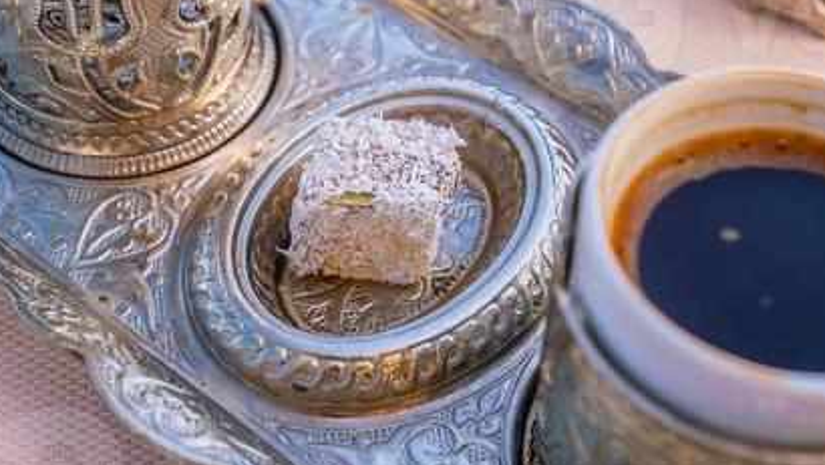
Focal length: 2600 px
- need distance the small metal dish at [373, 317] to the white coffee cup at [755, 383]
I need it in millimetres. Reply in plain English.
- Straight-line distance, the small metal dish at [373, 317] to the white coffee cup at [755, 383]: 103 mm.
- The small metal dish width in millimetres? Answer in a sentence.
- The breadth of the small metal dish is about 67 mm.
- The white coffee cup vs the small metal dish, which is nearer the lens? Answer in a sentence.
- Comparing the white coffee cup with the small metal dish, the nearer to the camera is the white coffee cup.
